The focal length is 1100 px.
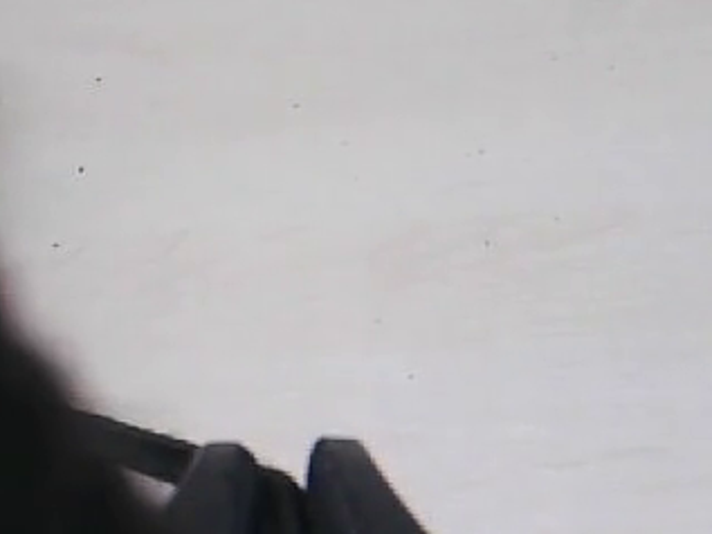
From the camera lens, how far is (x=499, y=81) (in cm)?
29.7

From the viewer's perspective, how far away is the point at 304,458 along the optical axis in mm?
268

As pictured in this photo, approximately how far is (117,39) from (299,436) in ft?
0.50

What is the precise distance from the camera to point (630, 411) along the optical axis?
0.25 m

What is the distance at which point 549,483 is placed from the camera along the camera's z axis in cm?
24.8

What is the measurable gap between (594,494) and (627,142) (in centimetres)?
8.7

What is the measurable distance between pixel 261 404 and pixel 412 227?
0.06 meters

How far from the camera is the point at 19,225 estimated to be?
32.9 cm

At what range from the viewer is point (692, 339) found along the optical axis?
25.2cm

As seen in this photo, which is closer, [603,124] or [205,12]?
[603,124]

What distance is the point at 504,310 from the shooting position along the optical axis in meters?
0.27

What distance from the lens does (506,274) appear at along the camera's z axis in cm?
27.3

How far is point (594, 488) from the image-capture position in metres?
0.24

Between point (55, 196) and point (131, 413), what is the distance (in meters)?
0.08

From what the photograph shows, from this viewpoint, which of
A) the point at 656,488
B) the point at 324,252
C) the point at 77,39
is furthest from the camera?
the point at 77,39

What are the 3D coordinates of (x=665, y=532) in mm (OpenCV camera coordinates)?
(63, 55, 237)

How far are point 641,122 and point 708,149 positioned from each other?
0.02 meters

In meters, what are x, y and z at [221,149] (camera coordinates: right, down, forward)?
(-0.039, -0.034, 0.317)

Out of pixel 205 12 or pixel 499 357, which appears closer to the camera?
pixel 499 357

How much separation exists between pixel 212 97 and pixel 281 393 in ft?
0.33

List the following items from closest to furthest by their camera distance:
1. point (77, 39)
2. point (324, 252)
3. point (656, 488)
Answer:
point (656, 488) → point (324, 252) → point (77, 39)

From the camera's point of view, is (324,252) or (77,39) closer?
(324,252)

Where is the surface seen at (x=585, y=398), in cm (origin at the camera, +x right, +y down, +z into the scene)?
(5.1, 2.9, 25.4)
